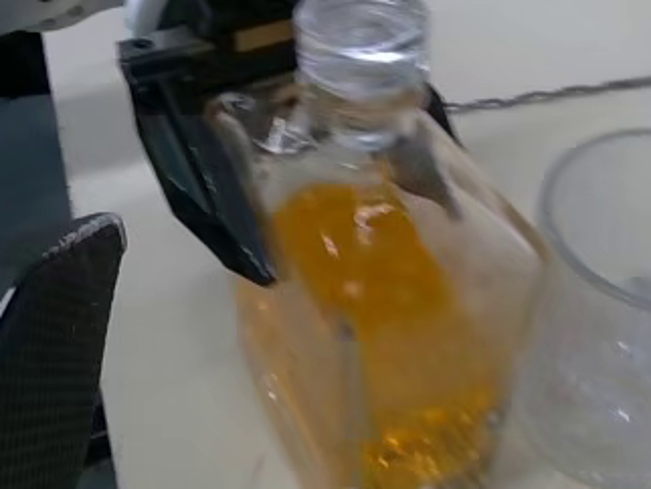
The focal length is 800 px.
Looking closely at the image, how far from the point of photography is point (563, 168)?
21.2 centimetres

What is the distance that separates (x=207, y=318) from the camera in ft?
0.99

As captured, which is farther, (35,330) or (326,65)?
(326,65)

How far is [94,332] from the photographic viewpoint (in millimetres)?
90

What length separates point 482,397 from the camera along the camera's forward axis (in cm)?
21.2

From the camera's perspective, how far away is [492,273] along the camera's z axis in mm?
182

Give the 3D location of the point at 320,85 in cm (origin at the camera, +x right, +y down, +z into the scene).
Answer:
(-0.1, -3.3, 16.3)

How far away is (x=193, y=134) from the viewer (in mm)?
217

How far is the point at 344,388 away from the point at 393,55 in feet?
0.26

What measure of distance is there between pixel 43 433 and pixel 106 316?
18 mm

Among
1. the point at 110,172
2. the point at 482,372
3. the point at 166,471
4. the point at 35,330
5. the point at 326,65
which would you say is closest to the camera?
the point at 35,330

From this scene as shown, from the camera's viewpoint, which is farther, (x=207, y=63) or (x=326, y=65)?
(x=207, y=63)

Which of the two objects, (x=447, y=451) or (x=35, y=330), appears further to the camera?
(x=447, y=451)

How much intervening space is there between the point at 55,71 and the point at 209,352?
0.656 ft

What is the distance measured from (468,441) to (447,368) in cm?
4.2

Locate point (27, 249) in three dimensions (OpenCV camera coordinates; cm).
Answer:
(-2.7, 0.0, 7.3)

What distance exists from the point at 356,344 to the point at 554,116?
23.0 cm

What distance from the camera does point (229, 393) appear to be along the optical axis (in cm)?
28.1

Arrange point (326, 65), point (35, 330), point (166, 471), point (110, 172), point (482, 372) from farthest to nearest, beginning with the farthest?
point (110, 172) → point (166, 471) → point (482, 372) → point (326, 65) → point (35, 330)

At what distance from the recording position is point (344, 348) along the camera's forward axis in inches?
6.98

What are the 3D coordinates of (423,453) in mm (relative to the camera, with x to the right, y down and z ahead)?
(27, 56, 221)

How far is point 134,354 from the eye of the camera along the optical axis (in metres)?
0.29

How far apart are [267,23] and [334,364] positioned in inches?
4.02
